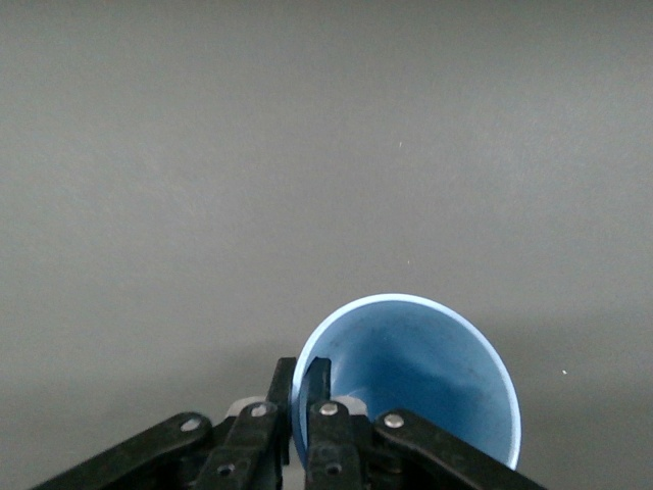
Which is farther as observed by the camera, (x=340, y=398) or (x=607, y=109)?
(x=607, y=109)

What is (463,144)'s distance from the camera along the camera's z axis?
0.300 meters

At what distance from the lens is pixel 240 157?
29.2 centimetres

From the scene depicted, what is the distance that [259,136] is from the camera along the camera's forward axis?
0.294 metres

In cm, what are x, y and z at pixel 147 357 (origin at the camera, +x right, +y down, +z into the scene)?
(-13.1, 7.8, 28.3)

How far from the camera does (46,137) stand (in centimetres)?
28.6

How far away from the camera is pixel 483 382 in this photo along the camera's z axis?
0.153 m

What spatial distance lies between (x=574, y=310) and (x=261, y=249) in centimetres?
24.1

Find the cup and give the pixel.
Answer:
(413,383)

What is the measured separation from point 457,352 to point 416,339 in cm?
1.9

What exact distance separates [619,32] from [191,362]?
0.415 m

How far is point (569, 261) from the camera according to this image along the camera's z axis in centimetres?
30.0

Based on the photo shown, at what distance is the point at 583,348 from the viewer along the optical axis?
298mm

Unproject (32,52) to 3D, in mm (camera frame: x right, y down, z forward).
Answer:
(-218, -145, 288)

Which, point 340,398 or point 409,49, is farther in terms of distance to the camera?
point 409,49

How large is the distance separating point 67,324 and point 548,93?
0.400m

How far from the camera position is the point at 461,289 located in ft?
0.969
